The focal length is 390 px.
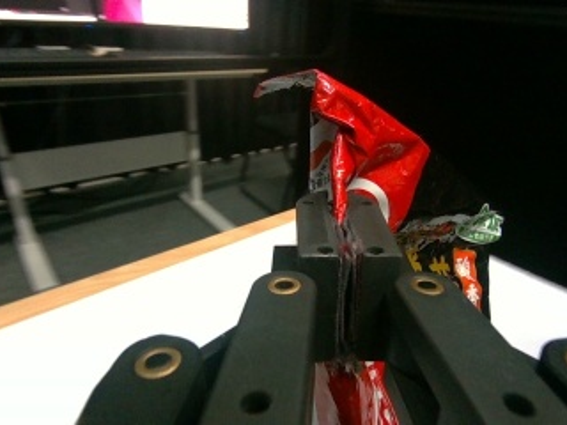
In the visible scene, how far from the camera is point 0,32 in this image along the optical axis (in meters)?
1.301

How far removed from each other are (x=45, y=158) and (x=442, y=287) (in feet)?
5.999

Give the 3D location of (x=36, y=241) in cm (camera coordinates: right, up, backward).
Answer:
(-103.0, -12.2, -163.4)

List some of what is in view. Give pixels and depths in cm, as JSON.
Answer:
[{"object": "packet", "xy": [371, 151], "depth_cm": 11.9}]

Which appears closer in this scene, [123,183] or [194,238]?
[194,238]

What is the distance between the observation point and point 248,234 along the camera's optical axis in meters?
0.613

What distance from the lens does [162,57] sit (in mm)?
1120

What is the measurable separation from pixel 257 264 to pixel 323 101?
1.439 ft

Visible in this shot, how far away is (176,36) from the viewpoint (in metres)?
1.683

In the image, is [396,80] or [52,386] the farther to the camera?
[396,80]

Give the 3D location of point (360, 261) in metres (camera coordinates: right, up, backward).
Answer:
(0.016, -0.010, -0.078)

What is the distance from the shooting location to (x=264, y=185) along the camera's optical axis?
241.1 cm

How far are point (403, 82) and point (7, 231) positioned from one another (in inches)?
69.20

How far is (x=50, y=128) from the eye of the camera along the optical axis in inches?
68.12

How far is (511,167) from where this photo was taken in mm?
787

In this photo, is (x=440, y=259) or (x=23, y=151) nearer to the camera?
(x=440, y=259)

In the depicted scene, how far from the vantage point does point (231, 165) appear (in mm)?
2679

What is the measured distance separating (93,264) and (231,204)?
78.5 cm
